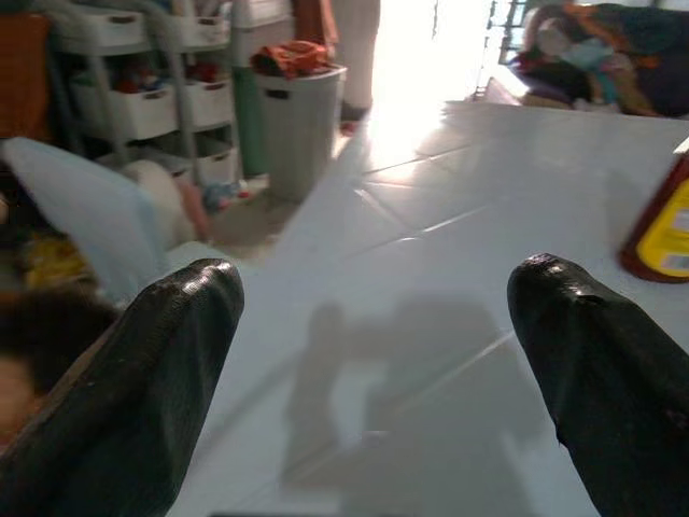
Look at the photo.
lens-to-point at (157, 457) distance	6.6 centimetres
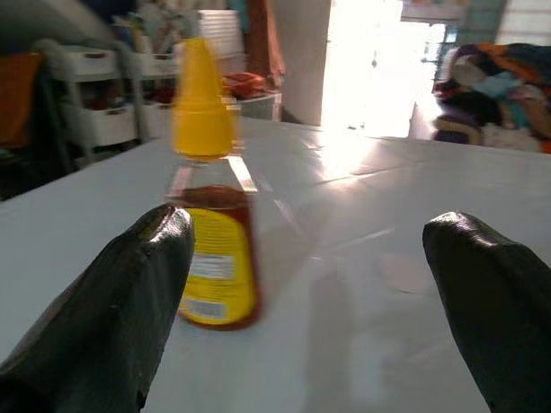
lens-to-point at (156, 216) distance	8.9 centimetres
